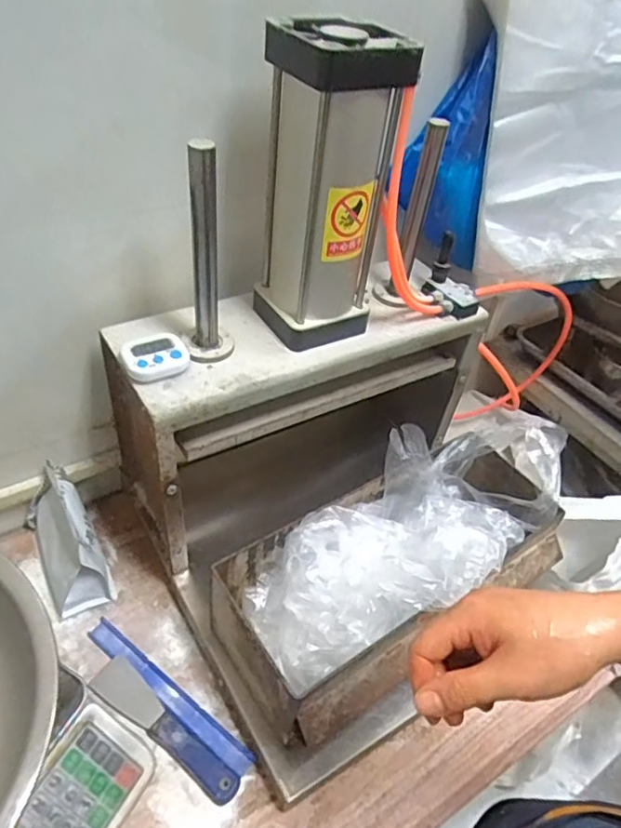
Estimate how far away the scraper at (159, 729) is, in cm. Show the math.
Opposite edges: (102, 668), (232, 798)
Actual size ≈ 21.3 cm
Size in the image = √((232 - 102)² + (798 - 668)²) = 184 px
Focal length ≈ 590 px
Distance from the camera = focal length · actual size / size in the image = 590 · 21.3 / 184 = 68.3 cm
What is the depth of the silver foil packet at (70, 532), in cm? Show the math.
Opposite edges: (44, 466), (94, 608)
Actual size ≈ 20.3 cm
Size in the image = √((94 - 44)² + (608 - 466)²) = 151 px
Distance from the camera = focal length · actual size / size in the image = 590 · 20.3 / 151 = 79.3 cm
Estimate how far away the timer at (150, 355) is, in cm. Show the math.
Opposite edges: (122, 367), (187, 348)
Actual size ≈ 7.4 cm
Size in the image = √((187 - 122)² + (367 - 348)²) = 68 px
Distance from the camera = focal length · actual size / size in the image = 590 · 7.4 / 68 = 64.2 cm
